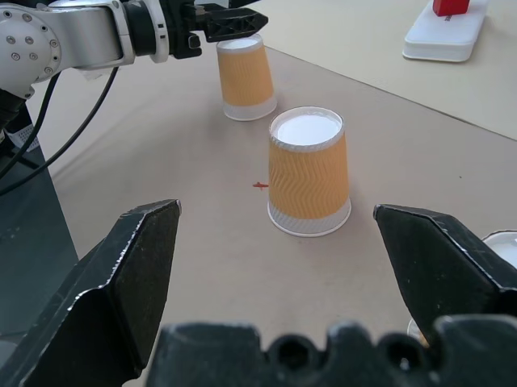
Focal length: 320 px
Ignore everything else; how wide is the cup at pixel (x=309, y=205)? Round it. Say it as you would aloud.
Six centimetres.
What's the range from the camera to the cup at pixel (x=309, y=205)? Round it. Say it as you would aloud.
Twenty-four centimetres.
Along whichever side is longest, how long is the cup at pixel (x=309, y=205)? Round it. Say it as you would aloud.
Ten centimetres.
